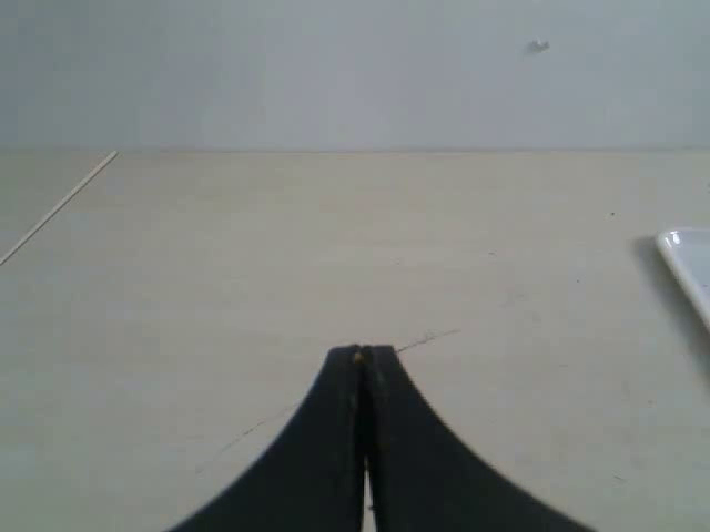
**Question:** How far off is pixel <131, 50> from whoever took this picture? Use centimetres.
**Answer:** Looking through the camera, pixel <131, 50> is about 63.6 centimetres away.

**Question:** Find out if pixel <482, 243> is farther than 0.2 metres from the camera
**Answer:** Yes.

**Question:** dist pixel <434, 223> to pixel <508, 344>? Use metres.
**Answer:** Taking depth into account, pixel <434, 223> and pixel <508, 344> are 0.176 metres apart.

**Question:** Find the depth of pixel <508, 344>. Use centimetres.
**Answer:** The distance between the lens and pixel <508, 344> is 39.0 centimetres.

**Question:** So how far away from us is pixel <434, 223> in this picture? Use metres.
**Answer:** The distance from the camera to pixel <434, 223> is 0.538 metres.

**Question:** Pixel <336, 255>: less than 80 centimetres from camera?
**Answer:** Yes.

